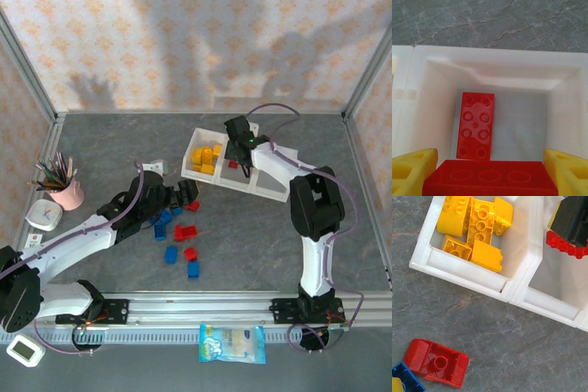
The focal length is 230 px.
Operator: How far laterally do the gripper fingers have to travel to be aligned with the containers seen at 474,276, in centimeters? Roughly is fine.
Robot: Best guess: 5 cm left.
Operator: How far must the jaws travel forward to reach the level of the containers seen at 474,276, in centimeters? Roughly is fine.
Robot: Roughly 18 cm ahead of the tips.
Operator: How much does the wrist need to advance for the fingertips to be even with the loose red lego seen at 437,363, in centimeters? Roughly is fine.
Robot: I'd say 11 cm.
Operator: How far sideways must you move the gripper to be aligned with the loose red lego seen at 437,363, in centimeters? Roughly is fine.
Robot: For the loose red lego seen at 437,363: 8 cm left.
